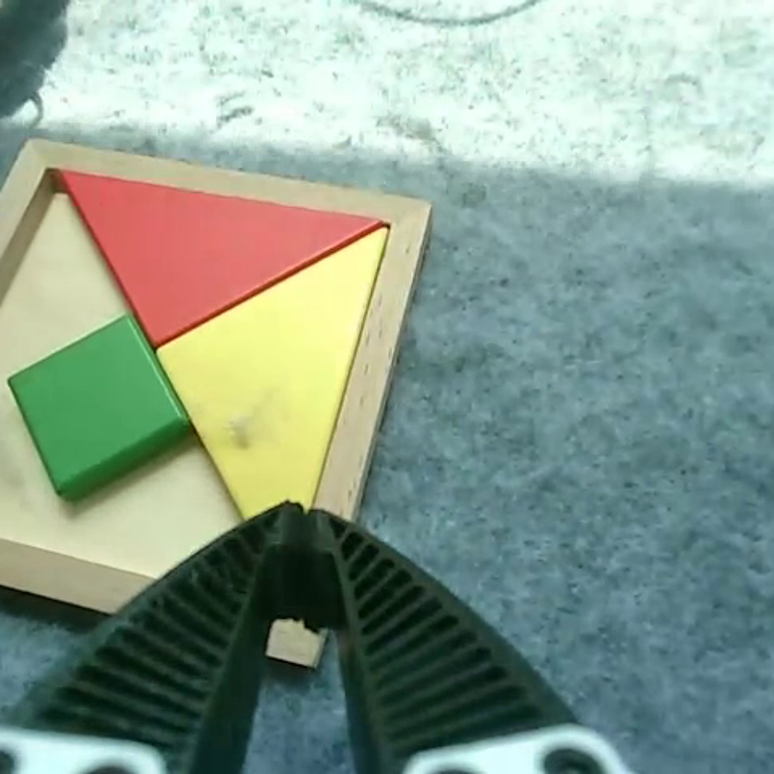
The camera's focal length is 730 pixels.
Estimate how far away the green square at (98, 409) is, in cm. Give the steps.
Actual size ≈ 3.4 cm
Endpoints: (34, 443), (165, 374)
Size in the image = sqrt((165 - 34)^2 + (443 - 374)^2) = 148 px
Depth = focal length * actual size / size in the image = 730 * 3.4 / 148 = 16.8 cm
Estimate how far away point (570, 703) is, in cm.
14.8
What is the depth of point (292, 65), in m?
0.229
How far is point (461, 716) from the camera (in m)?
0.080
